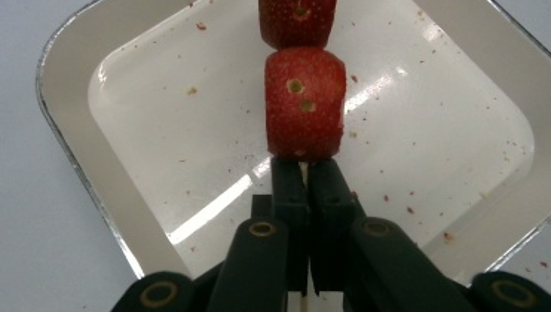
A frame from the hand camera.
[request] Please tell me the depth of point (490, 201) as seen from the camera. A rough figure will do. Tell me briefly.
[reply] It's about 12 cm away.
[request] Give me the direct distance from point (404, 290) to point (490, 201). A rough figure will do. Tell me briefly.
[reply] Estimated: 8 cm.
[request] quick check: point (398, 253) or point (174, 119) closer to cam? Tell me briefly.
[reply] Point (398, 253) is in front.
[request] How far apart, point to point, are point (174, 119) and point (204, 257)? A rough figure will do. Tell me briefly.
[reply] 5 cm or so.
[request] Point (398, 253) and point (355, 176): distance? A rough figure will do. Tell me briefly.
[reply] Straight line: 6 cm.
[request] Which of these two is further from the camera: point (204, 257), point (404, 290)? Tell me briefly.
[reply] It would be point (204, 257).
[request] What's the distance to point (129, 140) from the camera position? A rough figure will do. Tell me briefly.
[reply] That's 12 cm.
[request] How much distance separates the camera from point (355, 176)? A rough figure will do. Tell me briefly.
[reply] Depth: 12 cm.
